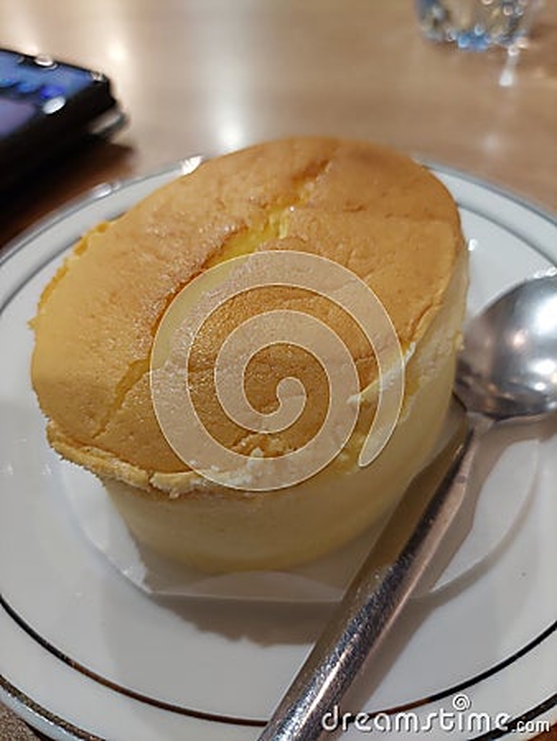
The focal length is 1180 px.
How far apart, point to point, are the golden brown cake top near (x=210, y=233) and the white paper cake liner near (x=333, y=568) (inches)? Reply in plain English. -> Roughly 3.0 inches.
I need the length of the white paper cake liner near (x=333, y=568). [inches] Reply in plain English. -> About 3.5 inches.
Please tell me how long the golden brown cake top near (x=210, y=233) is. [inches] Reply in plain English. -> Roughly 3.8 inches.
